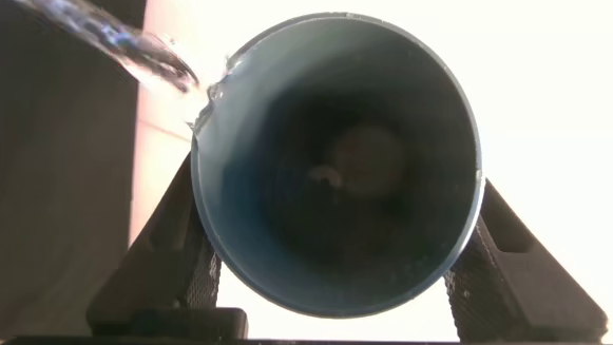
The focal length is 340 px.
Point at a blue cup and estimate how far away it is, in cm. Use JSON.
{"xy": [338, 161], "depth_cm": 14.3}
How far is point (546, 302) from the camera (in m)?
0.07
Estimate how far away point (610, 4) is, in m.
0.33
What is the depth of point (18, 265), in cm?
30.5
